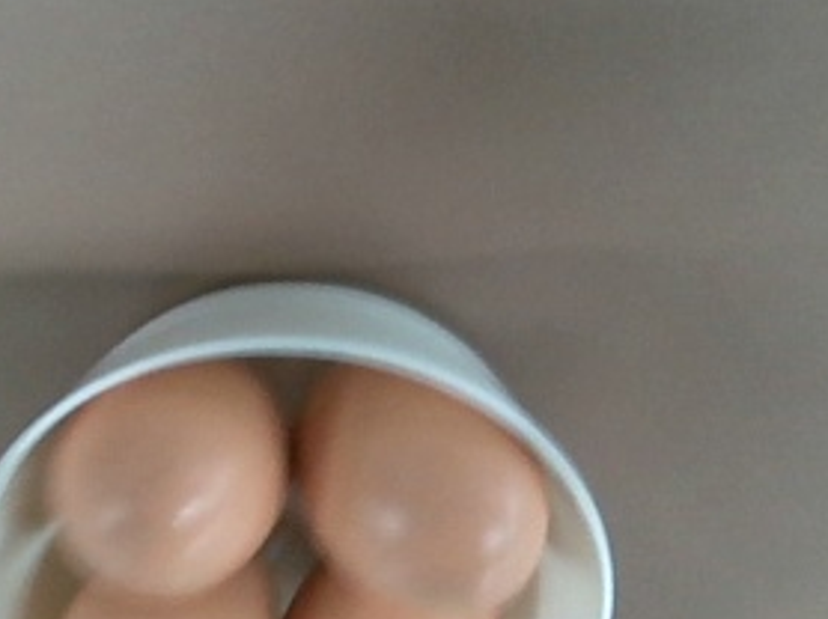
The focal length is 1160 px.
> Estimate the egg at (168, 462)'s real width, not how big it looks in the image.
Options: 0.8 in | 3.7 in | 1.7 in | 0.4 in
1.7 in
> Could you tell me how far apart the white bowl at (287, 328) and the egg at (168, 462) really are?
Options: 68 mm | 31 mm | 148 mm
31 mm
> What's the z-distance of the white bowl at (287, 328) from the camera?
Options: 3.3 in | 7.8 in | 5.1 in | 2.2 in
7.8 in
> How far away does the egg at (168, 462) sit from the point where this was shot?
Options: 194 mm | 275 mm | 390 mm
194 mm
